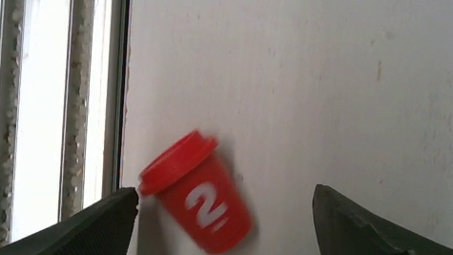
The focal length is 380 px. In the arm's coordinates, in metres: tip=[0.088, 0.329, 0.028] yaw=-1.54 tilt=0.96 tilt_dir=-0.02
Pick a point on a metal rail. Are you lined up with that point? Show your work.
Metal rail: pixel (32, 64)
Spot straight below the gripper: (210, 197)
Error right in the image: about -0.074 m
Error up in the image: about 0.055 m
Image right, in the arm's axes = (cos(yaw), sin(yaw)) = (cos(-1.54), sin(-1.54)) = (0.031, -1.000)
Image up, in the arm's axes = (-sin(yaw), cos(yaw)) = (1.000, 0.031)
Move = error right * image right + error up * image up = -0.074 * (0.031, -1.000) + 0.055 * (1.000, 0.031) = (0.053, 0.076) m
Target = tip + move = (0.088, 0.329) + (0.053, 0.076) = (0.141, 0.405) m
Length of the move = sqrt(0.053^2 + 0.076^2) = 0.093 m
Lined up (within 0.02 m)? 0.093 >= 0.02, so no
